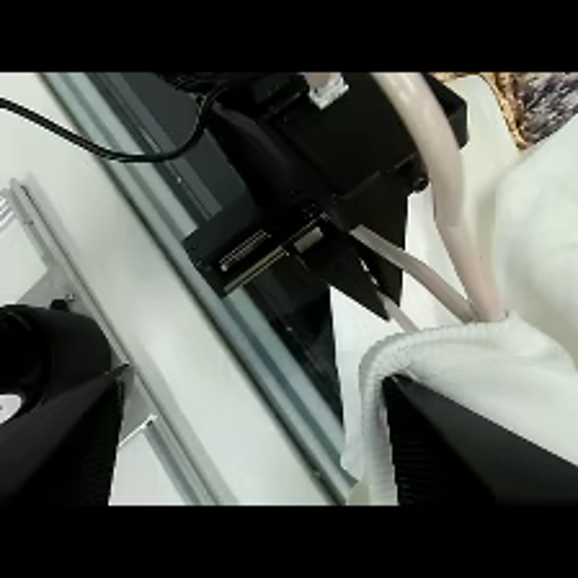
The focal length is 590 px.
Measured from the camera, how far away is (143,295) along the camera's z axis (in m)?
0.564

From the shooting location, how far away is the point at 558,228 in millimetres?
386

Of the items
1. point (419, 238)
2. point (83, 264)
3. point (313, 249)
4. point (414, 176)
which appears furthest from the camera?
point (83, 264)

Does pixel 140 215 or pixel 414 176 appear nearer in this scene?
pixel 414 176

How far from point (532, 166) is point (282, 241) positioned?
219mm

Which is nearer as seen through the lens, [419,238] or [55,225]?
[419,238]

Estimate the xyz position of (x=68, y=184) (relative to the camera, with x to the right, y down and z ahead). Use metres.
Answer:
(-0.193, -0.144, 0.626)

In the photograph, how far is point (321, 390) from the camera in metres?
0.477

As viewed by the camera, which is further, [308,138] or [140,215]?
[140,215]

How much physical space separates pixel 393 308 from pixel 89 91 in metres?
0.459

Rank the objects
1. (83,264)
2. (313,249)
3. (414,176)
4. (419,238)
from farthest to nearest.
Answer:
(83,264)
(419,238)
(313,249)
(414,176)

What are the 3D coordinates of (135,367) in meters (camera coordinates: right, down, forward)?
(-0.107, 0.044, 0.549)

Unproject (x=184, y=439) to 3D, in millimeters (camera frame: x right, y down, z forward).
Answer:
(-58, 106, 520)

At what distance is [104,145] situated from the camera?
61.1 centimetres

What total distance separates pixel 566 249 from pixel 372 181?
285mm

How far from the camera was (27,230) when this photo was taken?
630 millimetres

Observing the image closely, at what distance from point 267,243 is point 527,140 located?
9.56 inches

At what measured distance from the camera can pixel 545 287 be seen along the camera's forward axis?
38.5 cm

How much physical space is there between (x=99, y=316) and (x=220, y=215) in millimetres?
298

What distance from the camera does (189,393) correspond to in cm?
52.7

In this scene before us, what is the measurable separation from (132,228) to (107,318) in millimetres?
92

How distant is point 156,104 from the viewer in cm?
59.0

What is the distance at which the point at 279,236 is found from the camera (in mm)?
282
